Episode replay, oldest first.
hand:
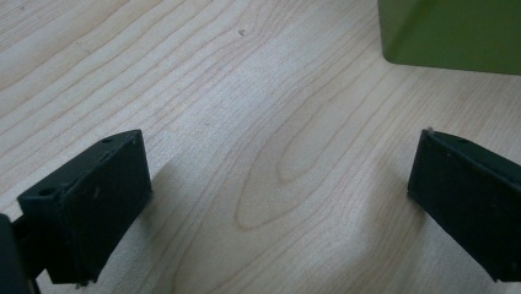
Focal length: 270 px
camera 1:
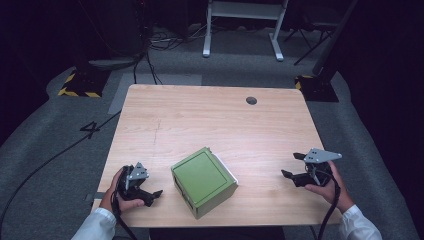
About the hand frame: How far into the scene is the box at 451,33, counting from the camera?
approximately 4.5in
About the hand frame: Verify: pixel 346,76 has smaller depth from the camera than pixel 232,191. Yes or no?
no
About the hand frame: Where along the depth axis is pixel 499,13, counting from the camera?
approximately 4.1in
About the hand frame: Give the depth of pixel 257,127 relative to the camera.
approximately 4.8in
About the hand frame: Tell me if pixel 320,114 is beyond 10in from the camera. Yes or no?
no
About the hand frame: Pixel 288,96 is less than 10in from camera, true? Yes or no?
yes
